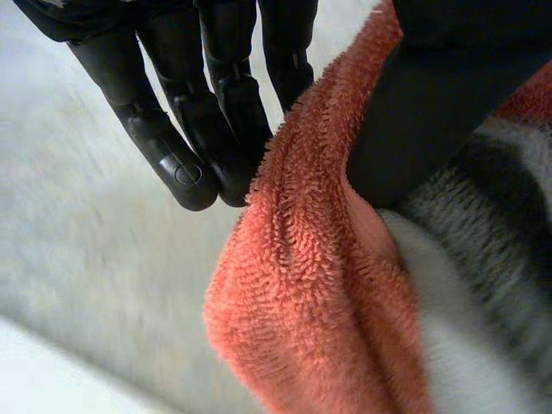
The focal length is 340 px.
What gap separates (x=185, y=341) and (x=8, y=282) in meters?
0.364

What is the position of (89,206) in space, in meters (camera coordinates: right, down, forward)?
(-0.334, -0.006, 0.600)

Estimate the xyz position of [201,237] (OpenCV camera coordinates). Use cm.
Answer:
(-12.1, 4.4, 54.3)

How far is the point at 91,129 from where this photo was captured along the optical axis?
2.069 ft

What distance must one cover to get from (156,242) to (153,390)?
22.5 cm

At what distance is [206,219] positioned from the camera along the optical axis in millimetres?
549

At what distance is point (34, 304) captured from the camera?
584mm

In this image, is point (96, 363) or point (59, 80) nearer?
point (96, 363)

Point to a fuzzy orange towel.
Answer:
(302, 301)

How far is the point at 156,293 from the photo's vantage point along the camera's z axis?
0.540 metres

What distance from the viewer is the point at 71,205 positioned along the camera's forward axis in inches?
23.93

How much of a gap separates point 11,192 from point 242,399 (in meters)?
0.575

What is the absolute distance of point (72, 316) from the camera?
564 millimetres

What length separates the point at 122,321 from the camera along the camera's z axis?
1.783ft

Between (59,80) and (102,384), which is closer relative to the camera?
(102,384)

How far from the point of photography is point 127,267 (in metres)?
0.560

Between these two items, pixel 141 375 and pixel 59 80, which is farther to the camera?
pixel 59 80

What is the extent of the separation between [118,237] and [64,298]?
5.55 inches

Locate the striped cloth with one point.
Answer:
(491,259)
